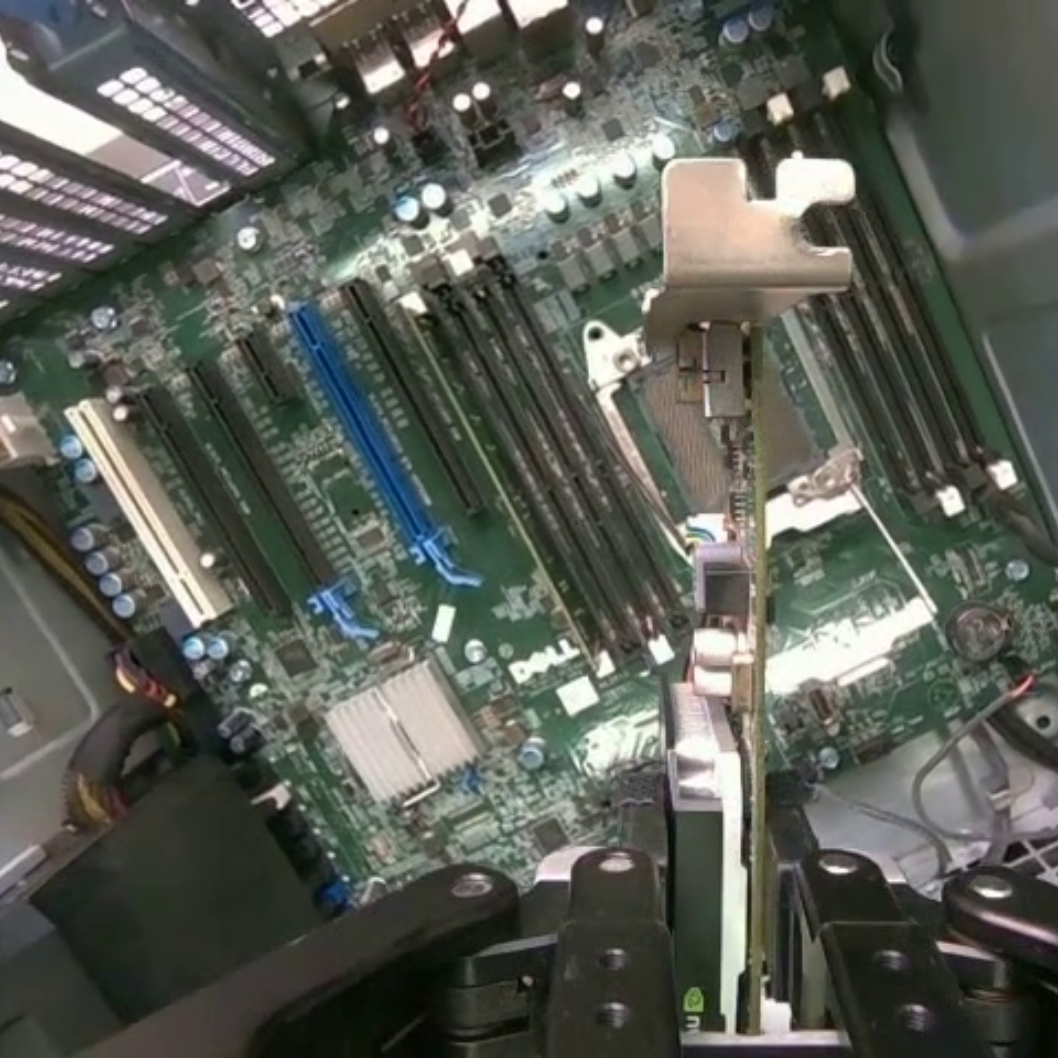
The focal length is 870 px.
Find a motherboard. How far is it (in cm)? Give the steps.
Pixel: (382, 457)
Edge pixels: (107, 597), (944, 287)
Apparent size = √((944 − 107)² + (597 − 287)²) = 893 px
Actual size ≈ 32.0 cm
Distance = focal length × actual size / apparent size = 870 × 32.0 / 893 = 31.2 cm
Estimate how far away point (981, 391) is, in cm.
31.3
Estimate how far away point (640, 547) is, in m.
0.314
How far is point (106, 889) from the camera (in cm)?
23.5
